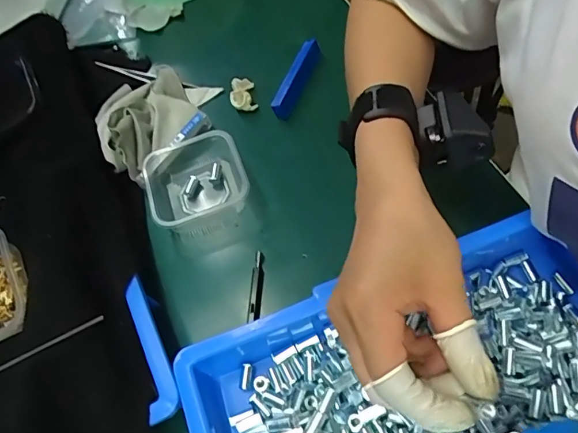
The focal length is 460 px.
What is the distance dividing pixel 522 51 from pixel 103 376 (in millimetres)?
318

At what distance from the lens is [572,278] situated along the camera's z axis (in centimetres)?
31.3

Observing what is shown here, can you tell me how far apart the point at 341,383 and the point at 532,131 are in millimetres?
186

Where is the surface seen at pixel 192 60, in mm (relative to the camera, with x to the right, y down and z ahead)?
(-111, -179, 529)

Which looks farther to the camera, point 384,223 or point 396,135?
point 396,135

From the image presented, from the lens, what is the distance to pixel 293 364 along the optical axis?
0.320 metres

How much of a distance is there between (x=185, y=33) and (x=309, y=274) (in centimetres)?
34.1

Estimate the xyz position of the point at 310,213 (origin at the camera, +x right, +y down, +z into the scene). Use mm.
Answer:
(19, -2, 399)

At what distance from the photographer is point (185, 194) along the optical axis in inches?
16.07

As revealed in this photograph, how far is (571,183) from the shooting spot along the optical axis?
0.217 metres

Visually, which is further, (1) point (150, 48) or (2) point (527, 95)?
(1) point (150, 48)

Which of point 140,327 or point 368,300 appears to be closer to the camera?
point 368,300

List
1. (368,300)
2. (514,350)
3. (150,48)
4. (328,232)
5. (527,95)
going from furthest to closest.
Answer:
1. (150,48)
2. (328,232)
3. (514,350)
4. (527,95)
5. (368,300)

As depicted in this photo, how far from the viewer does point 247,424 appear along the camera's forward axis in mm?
298

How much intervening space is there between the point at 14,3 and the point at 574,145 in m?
0.613

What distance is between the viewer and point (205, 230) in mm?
395

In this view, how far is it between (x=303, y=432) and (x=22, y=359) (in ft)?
0.593

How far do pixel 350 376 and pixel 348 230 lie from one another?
5.40 inches

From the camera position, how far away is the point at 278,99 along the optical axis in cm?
43.3

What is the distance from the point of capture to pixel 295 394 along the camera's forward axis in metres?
0.299

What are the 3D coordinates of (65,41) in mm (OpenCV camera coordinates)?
(-247, -195, 516)

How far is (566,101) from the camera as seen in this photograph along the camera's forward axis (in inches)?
8.30

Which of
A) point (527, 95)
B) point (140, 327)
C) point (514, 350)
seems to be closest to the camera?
point (527, 95)
